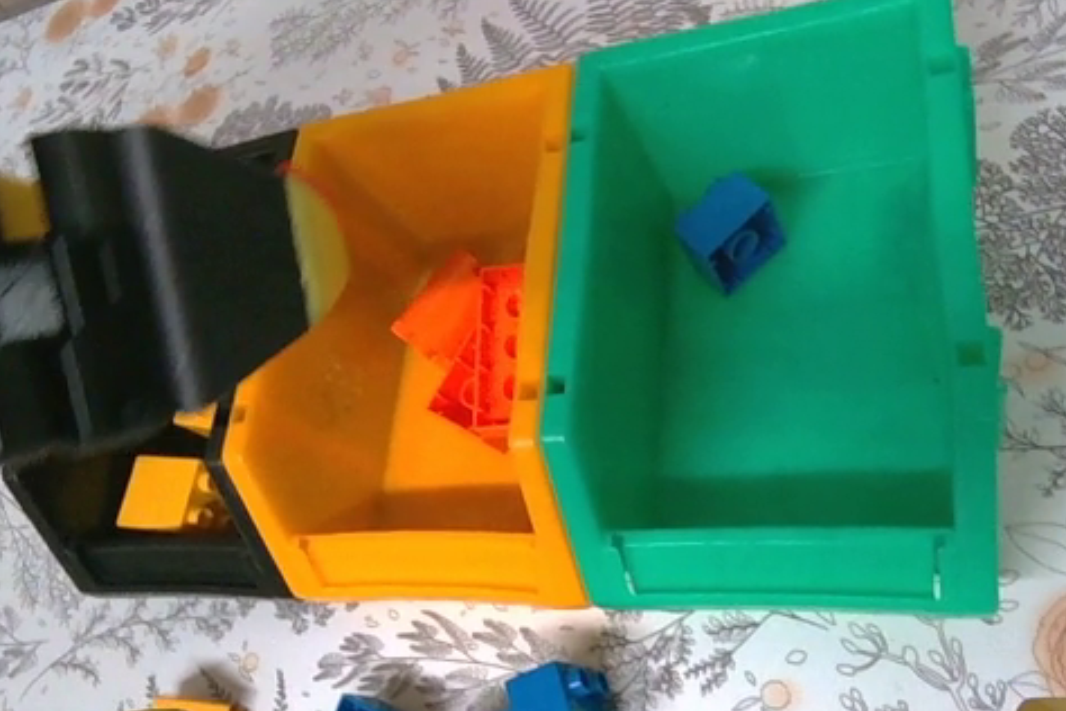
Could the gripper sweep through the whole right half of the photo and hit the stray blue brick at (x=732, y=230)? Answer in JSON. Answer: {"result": "yes"}
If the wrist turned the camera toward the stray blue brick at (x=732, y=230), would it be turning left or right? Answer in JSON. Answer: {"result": "right"}
